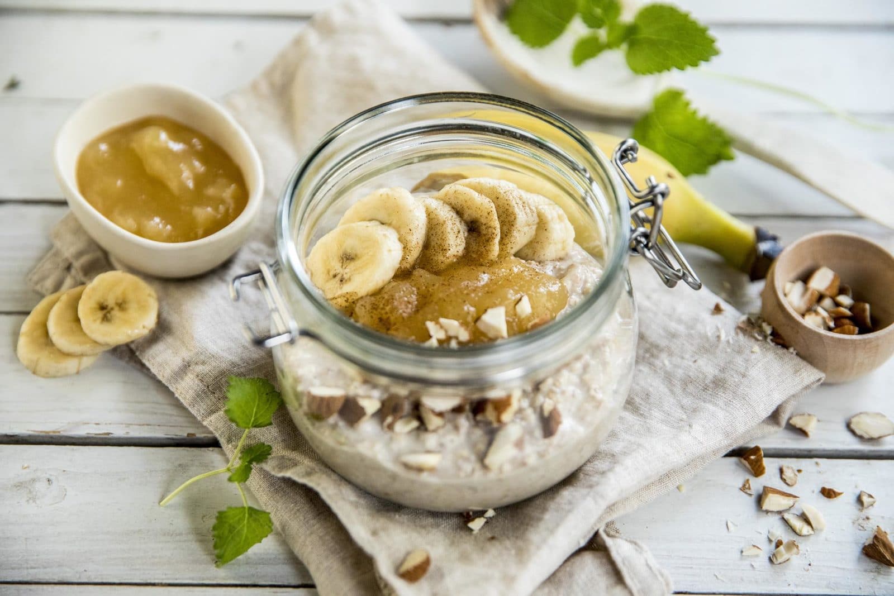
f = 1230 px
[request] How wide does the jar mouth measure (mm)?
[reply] 100 millimeters
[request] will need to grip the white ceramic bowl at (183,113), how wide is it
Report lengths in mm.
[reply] 77 millimeters
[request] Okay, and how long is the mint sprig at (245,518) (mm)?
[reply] 60 millimeters
